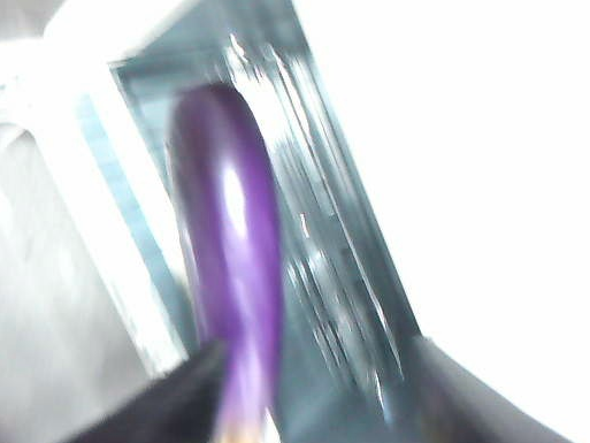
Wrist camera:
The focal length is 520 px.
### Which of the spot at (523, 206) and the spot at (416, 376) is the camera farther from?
the spot at (523, 206)

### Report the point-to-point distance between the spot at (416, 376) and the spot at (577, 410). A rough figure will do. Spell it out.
ninety-three millimetres

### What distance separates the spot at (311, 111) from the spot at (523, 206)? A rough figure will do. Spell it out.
one hundred ninety-five millimetres

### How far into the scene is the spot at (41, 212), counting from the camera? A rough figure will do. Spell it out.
two hundred eighty-nine millimetres

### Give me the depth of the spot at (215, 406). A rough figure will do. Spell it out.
one hundred five millimetres

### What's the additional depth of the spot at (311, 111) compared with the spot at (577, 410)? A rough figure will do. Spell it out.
one hundred sixty-three millimetres

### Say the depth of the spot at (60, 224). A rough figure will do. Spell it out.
two hundred ninety-four millimetres

